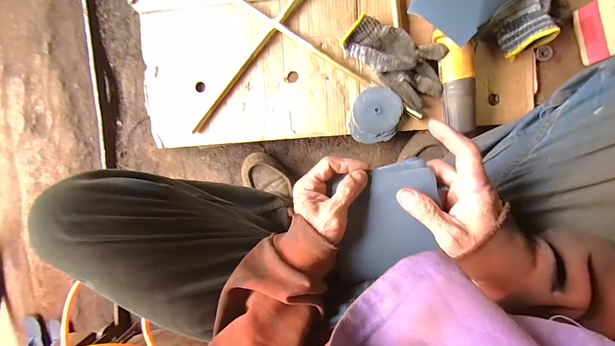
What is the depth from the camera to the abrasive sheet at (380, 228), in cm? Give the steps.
Opposite edges: (377, 168), (377, 278)
True size across the line of sight ≈ 12.9 cm
Size in pixels = 278 - 168 = 110 px
Focal length ≈ 260 px
Distance = focal length · true size / size in pixels = 260 · 12.9 / 110 = 30.5 cm
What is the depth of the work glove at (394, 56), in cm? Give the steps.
Opposite edges: (356, 21), (442, 92)
True size across the line of sight ≈ 22.5 cm
Size in pixels = √((442 - 356)² + (92 - 21)²) = 112 px
Distance = focal length · true size / size in pixels = 260 · 22.5 / 112 = 52.2 cm
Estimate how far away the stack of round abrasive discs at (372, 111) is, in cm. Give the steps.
Opposite edges: (374, 86), (374, 143)
True size across the line of sight ≈ 12.1 cm
Size in pixels = 143 - 86 = 57 px
Distance = focal length · true size / size in pixels = 260 · 12.1 / 57 = 55.2 cm
